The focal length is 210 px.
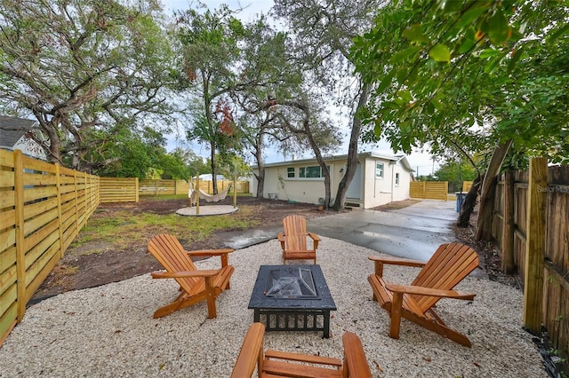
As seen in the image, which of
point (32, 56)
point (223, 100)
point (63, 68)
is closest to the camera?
point (32, 56)

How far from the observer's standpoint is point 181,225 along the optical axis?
21.4 feet

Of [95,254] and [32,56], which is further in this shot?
[32,56]

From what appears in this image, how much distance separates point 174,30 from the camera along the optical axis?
8969 millimetres

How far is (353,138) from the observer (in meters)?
8.99

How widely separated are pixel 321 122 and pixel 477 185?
6.53 m

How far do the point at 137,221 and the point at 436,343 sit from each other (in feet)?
26.4

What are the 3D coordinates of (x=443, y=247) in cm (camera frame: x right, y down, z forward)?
(182, 67, 245)

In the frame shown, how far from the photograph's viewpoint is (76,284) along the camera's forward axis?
9.59 ft

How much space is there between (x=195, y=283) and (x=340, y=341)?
67.5 inches

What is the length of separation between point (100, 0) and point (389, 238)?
10.0 m

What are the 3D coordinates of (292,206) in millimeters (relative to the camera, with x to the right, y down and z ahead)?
(412, 945, 11633)

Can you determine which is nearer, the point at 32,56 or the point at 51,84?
the point at 32,56

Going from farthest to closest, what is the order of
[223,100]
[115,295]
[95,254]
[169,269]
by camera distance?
[223,100], [95,254], [115,295], [169,269]

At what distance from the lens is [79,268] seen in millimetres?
3412

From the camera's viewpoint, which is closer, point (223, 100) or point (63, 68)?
point (63, 68)

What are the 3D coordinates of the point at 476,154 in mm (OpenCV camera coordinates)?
(5595, -995, 6203)

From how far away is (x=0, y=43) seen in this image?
16.5 feet

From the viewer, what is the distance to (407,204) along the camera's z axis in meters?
12.2

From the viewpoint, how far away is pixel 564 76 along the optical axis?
1.93m

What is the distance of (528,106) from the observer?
2.14 m

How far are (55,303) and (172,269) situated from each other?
1.49 metres

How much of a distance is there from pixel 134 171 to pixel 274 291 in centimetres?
1645
